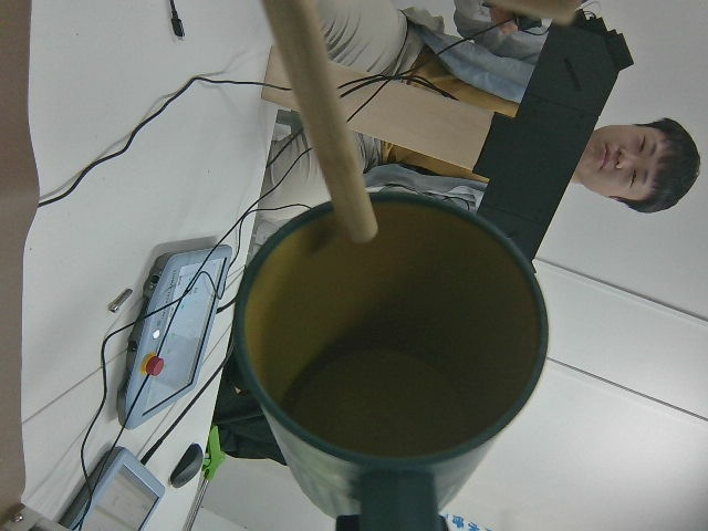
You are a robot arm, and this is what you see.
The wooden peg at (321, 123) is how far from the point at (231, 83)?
75.4 centimeters
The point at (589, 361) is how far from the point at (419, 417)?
239.3 centimeters
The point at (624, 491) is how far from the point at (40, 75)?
283.0 centimeters
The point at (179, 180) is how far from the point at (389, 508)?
73.1 centimeters
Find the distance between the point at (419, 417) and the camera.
17.9 centimeters
